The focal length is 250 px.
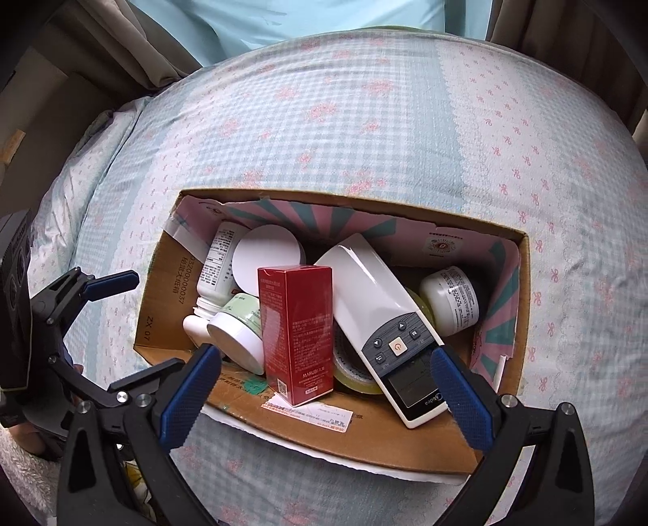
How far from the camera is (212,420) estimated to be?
24.0 centimetres

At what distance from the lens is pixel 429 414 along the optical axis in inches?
5.76

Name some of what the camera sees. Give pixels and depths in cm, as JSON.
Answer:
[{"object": "small white jar", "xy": [450, 302], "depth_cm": 16.9}, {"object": "red carton", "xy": [298, 332], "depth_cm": 16.9}, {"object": "tape roll", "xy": [352, 372], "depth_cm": 18.9}, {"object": "white remote", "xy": [381, 324], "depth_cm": 17.2}]

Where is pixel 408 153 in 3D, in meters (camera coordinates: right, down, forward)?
(0.102, -0.147, 0.261)

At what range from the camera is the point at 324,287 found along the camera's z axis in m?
0.18

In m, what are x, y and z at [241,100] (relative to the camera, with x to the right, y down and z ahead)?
(-0.162, -0.343, 0.377)

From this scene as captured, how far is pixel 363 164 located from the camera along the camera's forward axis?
27.3 cm

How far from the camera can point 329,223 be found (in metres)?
0.20

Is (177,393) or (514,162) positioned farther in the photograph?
(514,162)

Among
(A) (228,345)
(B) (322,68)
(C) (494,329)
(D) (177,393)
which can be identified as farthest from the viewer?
(B) (322,68)

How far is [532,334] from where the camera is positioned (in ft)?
0.60

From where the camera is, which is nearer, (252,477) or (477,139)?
(252,477)

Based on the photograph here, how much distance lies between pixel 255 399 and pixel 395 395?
0.346 feet

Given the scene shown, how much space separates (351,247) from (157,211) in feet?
1.22

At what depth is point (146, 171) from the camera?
0.41 m

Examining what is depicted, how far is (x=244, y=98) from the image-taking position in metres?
0.38

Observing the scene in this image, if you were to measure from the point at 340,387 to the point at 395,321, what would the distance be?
0.09 meters

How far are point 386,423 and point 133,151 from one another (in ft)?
2.64
